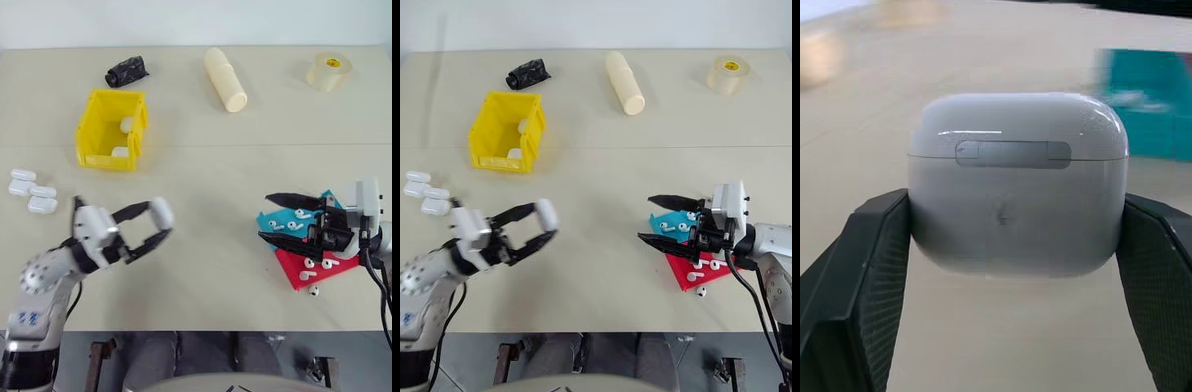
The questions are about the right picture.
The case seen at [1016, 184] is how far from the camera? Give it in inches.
about 4 inches
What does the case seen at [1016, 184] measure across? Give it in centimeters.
about 5 centimeters
